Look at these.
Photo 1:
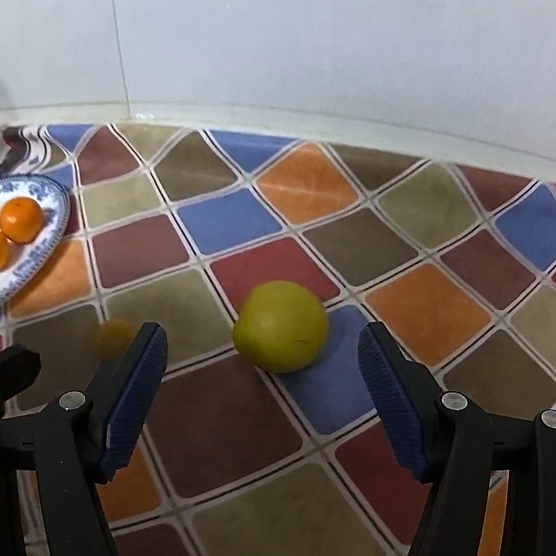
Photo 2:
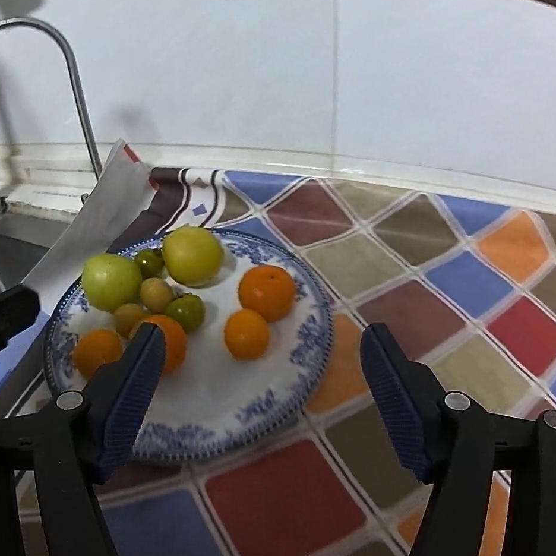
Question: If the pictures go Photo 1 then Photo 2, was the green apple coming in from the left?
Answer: no

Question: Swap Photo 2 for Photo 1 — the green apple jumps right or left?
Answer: right

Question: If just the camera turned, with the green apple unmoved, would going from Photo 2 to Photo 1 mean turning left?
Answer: yes

